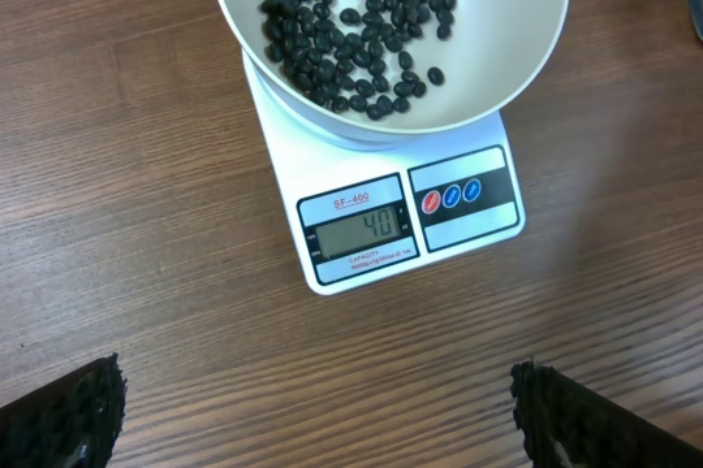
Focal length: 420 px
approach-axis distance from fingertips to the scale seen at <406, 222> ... 17.3cm
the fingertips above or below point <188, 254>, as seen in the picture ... below
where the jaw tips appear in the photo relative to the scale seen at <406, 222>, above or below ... below
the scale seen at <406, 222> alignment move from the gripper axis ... 4.9cm to the right, then 3.9cm down
